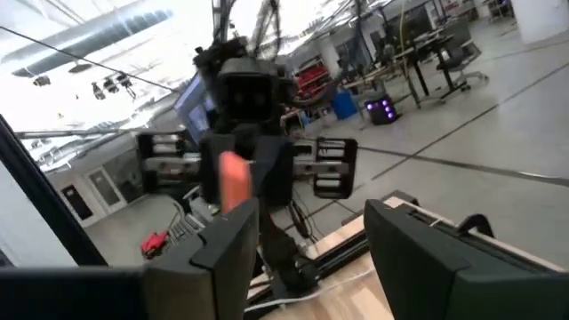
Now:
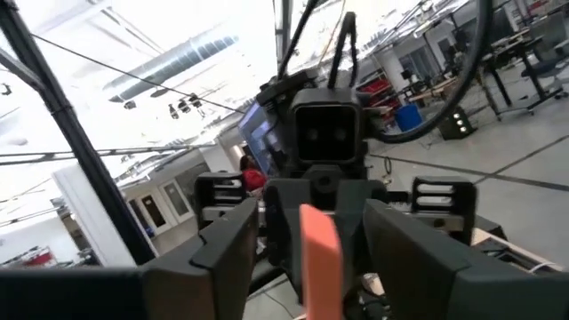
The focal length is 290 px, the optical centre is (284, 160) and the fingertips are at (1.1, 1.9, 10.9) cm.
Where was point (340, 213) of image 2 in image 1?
[258, 162]
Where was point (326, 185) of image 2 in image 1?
[248, 140]
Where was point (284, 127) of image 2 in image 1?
[217, 90]
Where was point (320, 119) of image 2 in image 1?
[245, 86]
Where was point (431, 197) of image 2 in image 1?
[329, 150]
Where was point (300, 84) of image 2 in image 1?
[234, 49]
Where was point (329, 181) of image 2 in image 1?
[251, 137]
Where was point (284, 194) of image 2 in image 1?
[214, 146]
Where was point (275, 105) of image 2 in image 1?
[210, 67]
